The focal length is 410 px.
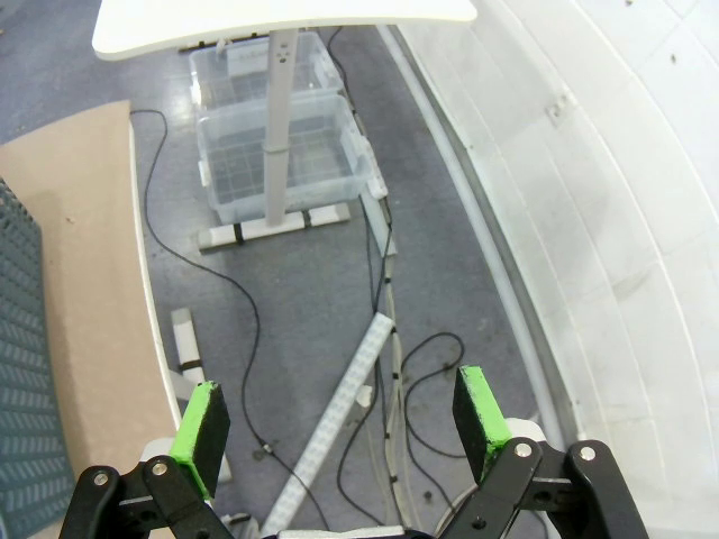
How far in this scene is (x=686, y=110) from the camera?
0.606 m

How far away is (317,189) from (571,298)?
0.857m

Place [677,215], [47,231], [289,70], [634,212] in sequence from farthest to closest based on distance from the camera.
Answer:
1. [634,212]
2. [677,215]
3. [289,70]
4. [47,231]

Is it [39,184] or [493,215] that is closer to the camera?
[39,184]

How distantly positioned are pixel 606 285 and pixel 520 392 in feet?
1.608

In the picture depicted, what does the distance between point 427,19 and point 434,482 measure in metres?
1.196

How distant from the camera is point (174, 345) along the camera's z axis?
1.132 meters

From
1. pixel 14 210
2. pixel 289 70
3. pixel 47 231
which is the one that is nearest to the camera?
pixel 14 210

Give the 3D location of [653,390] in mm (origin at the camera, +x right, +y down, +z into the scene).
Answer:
(789, 290, 870)

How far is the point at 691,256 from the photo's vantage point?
702 millimetres

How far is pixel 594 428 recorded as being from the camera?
44.06 inches

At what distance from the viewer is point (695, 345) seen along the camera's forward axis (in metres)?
0.722

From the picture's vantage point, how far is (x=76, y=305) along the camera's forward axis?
30.2 centimetres

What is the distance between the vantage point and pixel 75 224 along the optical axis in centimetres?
32.4

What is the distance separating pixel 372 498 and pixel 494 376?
0.560 metres

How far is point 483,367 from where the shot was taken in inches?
51.01

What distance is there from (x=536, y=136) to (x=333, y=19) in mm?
858

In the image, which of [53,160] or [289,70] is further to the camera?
[289,70]

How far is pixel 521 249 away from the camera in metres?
1.332

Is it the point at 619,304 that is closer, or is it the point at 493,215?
the point at 619,304

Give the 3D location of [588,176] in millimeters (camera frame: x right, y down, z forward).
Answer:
(621, -286, 967)

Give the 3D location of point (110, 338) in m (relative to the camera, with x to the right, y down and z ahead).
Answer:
(-0.211, 0.048, 0.301)

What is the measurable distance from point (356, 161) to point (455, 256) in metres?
0.477
